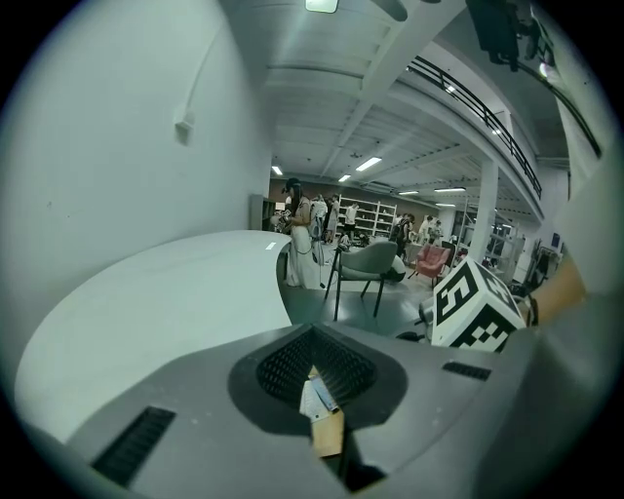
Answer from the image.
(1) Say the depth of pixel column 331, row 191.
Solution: 14.9 ft
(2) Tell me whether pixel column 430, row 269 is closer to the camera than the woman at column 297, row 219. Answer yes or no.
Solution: no
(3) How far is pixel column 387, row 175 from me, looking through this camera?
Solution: 13.2 ft
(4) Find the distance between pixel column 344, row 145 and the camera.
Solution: 9.7 ft
